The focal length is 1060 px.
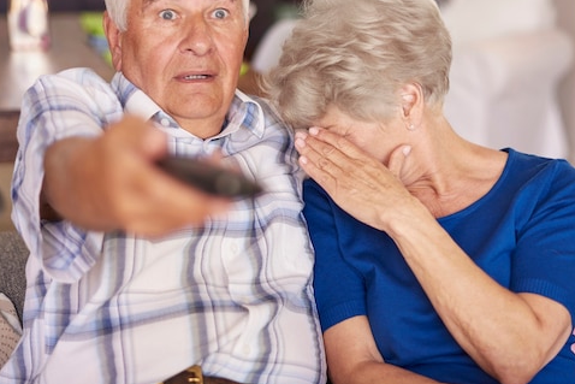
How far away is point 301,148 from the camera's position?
1.68 metres

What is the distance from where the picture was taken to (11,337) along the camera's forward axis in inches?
70.6

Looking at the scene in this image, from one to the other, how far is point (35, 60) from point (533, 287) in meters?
2.15

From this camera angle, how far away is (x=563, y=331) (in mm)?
1588

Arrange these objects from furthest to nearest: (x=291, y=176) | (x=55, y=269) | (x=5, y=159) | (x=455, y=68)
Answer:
1. (x=455, y=68)
2. (x=5, y=159)
3. (x=291, y=176)
4. (x=55, y=269)

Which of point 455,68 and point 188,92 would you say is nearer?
point 188,92

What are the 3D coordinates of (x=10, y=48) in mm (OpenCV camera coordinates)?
(-925, -478, 3551)

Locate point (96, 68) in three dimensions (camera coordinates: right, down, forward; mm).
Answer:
(-553, -360, 3087)

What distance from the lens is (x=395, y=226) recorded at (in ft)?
5.20

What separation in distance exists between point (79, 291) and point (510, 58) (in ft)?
9.46

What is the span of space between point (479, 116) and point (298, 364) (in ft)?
8.54

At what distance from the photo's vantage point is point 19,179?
145 centimetres

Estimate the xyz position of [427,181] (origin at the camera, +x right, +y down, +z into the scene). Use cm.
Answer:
(23, -2, 175)

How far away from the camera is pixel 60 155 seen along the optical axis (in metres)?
1.22

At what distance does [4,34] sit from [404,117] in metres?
2.62

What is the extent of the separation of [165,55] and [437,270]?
55 centimetres

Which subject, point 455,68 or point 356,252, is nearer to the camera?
point 356,252

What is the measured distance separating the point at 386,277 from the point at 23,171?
1.93 feet

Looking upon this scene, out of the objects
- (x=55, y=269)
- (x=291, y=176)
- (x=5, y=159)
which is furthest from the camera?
(x=5, y=159)

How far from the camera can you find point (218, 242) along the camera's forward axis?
1613mm

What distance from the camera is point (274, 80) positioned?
176 centimetres

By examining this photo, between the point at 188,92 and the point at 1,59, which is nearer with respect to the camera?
the point at 188,92

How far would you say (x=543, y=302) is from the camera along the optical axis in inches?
61.9
